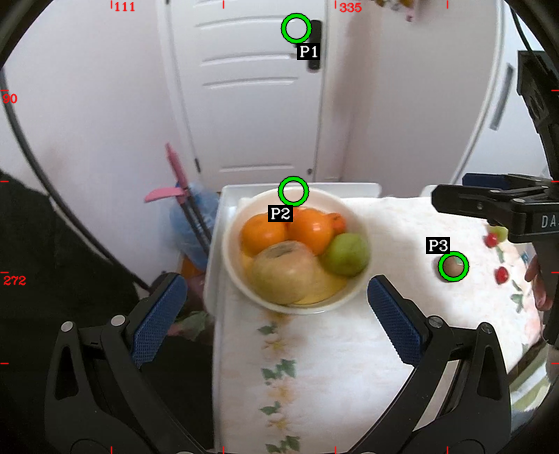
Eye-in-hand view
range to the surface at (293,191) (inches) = 13.2
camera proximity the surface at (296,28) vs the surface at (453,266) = surface at (453,266)
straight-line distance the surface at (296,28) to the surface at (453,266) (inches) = 42.3
